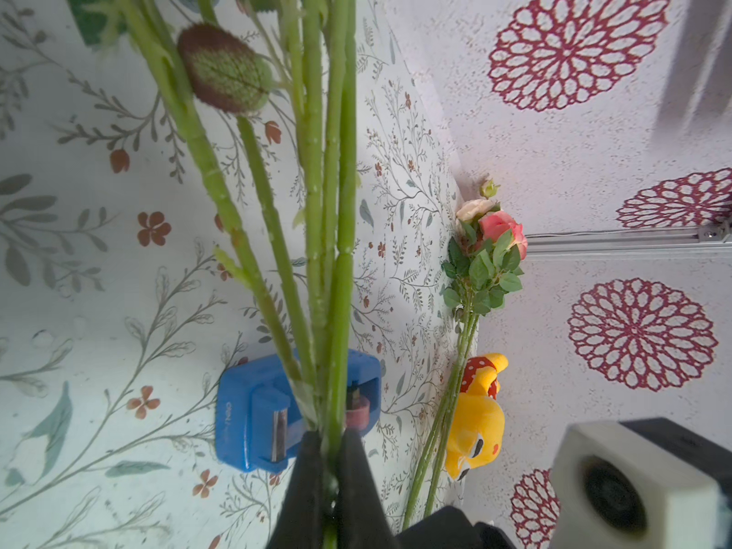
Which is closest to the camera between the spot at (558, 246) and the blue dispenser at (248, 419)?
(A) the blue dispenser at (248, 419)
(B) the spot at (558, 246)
A

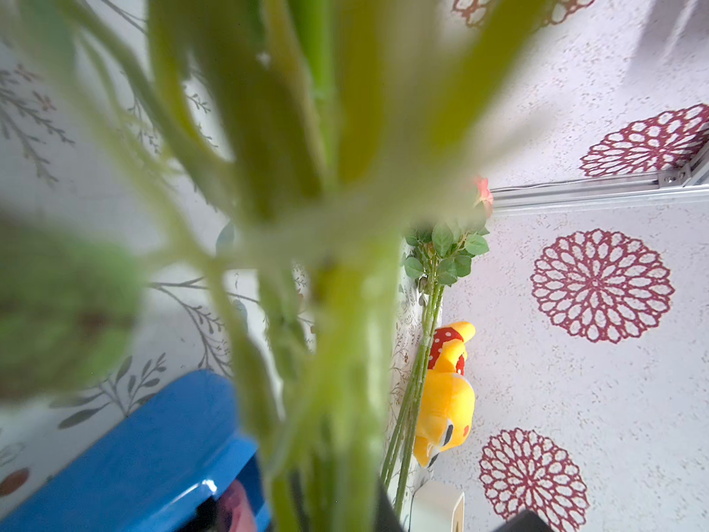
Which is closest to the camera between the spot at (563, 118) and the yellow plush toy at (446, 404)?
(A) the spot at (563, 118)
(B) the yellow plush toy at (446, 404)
B

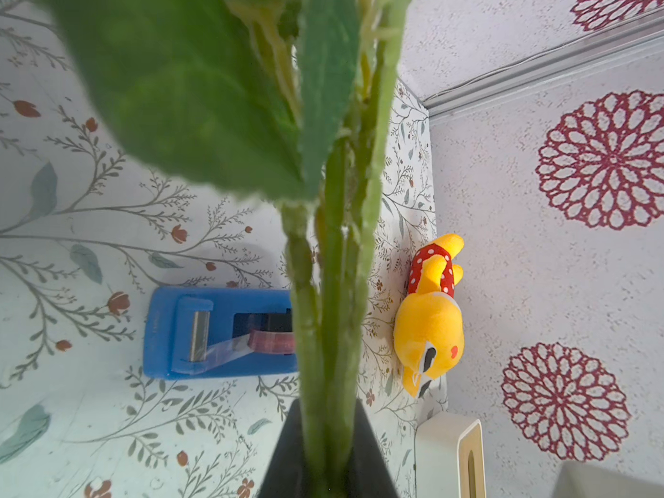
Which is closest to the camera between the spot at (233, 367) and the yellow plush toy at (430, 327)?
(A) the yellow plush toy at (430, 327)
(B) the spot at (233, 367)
B

